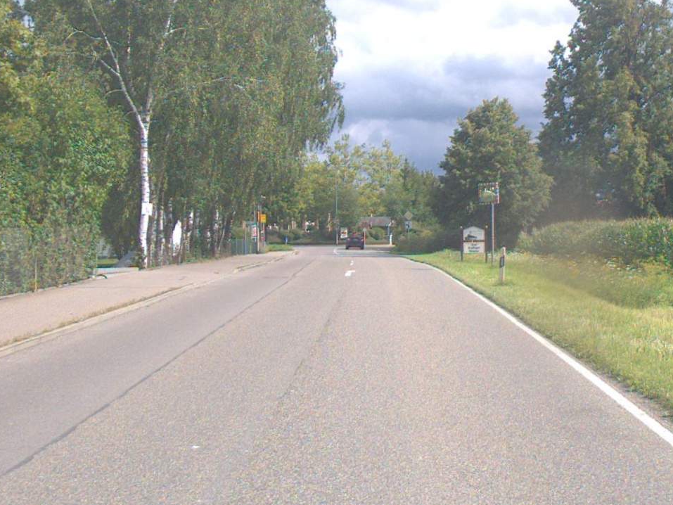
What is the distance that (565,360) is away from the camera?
12.9 m

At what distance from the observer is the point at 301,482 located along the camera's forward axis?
6.87m

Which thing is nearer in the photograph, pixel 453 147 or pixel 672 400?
pixel 672 400

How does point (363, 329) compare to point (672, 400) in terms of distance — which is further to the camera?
point (363, 329)

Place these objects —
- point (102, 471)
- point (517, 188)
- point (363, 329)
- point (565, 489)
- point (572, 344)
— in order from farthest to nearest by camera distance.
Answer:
point (517, 188)
point (363, 329)
point (572, 344)
point (102, 471)
point (565, 489)

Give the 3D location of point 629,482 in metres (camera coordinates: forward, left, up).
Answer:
(6.76, -1.76, -1.33)

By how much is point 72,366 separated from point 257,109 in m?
27.1

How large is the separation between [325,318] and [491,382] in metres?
7.91

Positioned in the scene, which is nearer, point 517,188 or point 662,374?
point 662,374

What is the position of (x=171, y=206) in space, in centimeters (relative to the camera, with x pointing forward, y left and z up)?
(4404, 626, 169)

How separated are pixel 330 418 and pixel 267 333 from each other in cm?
715

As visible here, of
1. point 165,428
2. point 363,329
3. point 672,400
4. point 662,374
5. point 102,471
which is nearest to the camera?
point 102,471

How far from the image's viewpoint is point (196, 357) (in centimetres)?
1329

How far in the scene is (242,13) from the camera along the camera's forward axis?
3873 cm

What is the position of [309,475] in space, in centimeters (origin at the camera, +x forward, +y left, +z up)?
(699, 16, -130)

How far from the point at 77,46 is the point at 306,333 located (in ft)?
71.2

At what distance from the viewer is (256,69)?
38.1m

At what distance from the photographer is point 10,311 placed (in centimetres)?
1879

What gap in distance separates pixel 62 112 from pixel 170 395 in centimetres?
1501

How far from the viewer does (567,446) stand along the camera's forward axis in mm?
7727

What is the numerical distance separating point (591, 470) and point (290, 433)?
7.84 feet

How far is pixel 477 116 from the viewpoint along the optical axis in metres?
78.4

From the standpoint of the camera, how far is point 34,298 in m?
22.0
